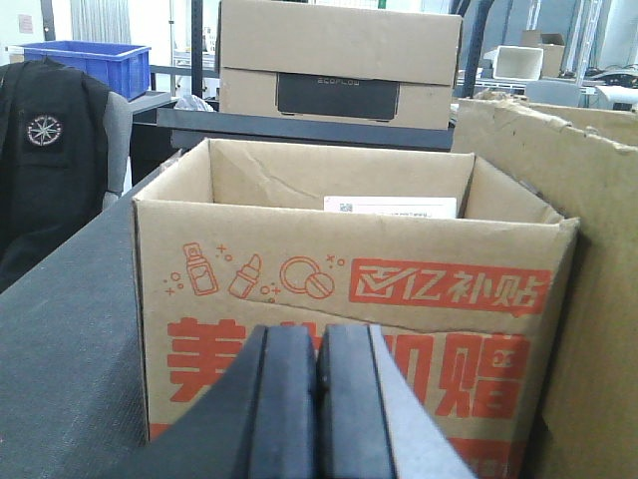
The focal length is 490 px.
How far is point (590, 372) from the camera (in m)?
0.209
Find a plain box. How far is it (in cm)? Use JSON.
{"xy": [588, 259], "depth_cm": 21.8}
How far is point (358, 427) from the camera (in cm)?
7.2
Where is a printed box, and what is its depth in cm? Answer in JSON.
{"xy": [349, 300], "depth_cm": 22.9}
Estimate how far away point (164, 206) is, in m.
0.217
